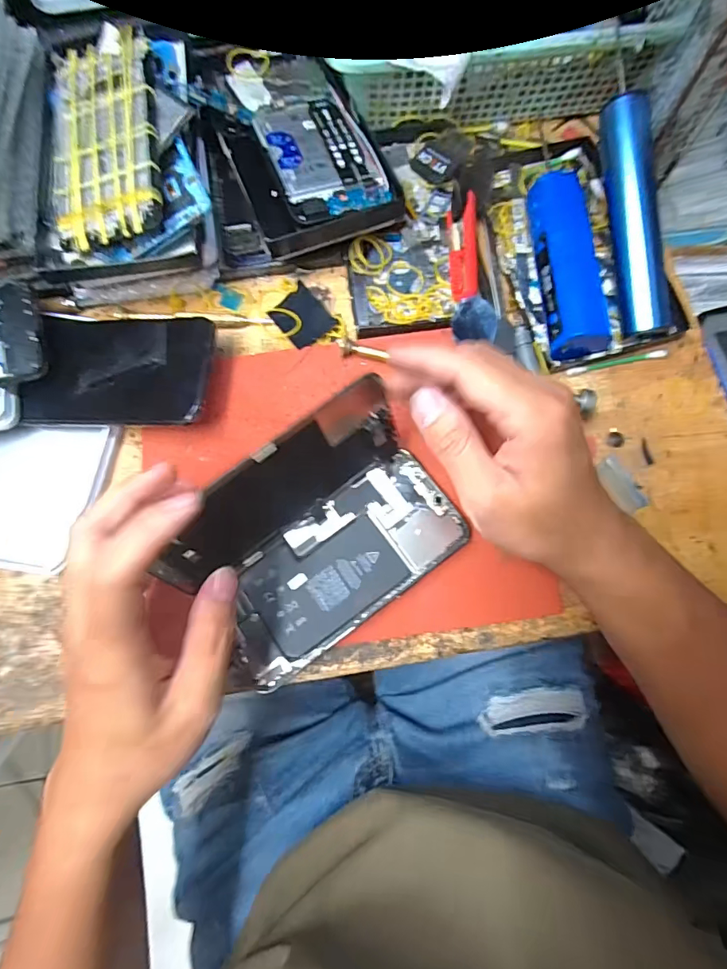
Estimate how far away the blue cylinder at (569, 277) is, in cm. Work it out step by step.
Opposite edges: (552, 170), (583, 359)
Physical span ≈ 13.1 cm
Apparent span = √((583 - 552)² + (359 - 170)²) = 192 px
Focal length ≈ 470 px
Distance from the camera = focal length × physical span / apparent span = 470 × 13.1 / 192 = 32.1 cm
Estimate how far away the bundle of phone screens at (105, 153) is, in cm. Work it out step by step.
Opposite edges: (108, 24), (127, 239)
Physical span ≈ 14.0 cm
Apparent span = √((127 - 108)² + (239 - 24)²) = 216 px
Distance from the camera = focal length × physical span / apparent span = 470 × 14.0 / 216 = 30.5 cm
